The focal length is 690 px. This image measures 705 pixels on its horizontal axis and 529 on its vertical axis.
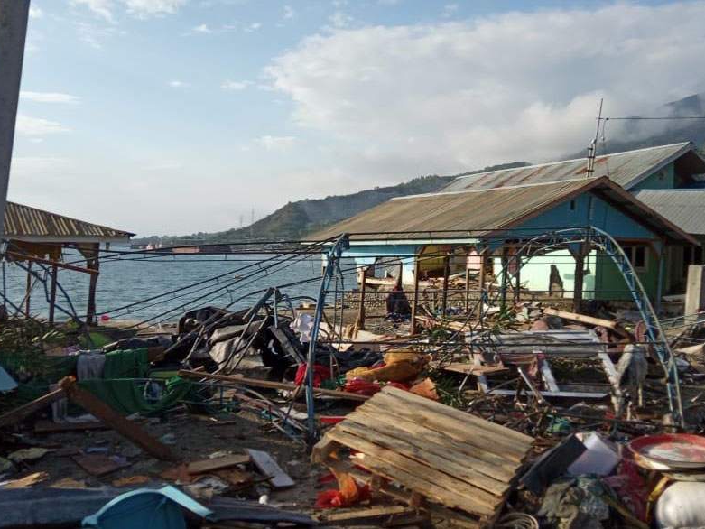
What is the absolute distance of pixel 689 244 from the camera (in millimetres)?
22102

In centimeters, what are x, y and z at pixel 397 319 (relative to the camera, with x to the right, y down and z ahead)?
(124, 151, 1907)

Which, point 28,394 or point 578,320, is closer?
point 28,394

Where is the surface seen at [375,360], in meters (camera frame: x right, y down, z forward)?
(0.42, 1.70, 12.23)

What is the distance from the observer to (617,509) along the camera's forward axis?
244 inches

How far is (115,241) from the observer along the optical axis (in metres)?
17.0

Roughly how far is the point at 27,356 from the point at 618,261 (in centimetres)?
849

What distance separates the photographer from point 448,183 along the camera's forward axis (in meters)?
35.9

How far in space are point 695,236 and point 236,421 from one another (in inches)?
771

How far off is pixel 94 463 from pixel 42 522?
210 centimetres

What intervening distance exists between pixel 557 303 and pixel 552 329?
14.8 ft

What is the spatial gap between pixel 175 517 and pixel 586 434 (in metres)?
4.48

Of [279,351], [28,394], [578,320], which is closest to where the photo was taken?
[28,394]

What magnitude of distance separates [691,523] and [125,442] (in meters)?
6.04

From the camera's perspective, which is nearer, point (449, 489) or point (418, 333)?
point (449, 489)

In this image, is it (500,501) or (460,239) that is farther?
(460,239)

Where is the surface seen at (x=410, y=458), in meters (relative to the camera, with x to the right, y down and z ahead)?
(0.52, 1.76, 6.27)

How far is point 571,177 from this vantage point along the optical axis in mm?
28392

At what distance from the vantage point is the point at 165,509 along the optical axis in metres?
5.20

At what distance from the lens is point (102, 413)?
23.4 feet

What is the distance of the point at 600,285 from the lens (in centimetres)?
2147

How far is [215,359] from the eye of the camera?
37.5 feet

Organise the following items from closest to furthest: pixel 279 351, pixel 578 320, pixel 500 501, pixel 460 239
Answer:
pixel 500 501 < pixel 279 351 < pixel 578 320 < pixel 460 239
